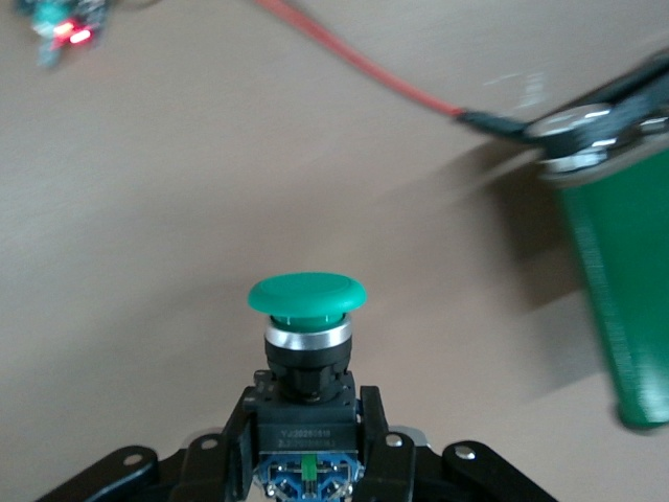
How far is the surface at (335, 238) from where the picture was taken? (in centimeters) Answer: That's 24.2 centimeters.
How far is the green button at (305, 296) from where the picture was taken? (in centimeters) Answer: That's 12.9 centimeters.
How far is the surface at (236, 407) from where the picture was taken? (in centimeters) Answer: That's 14.3 centimeters.
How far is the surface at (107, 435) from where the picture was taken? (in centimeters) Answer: That's 27.3 centimeters.
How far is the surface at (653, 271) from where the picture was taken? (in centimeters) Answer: That's 18.9 centimeters.
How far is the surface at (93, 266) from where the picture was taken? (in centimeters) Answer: That's 23.5 centimeters.
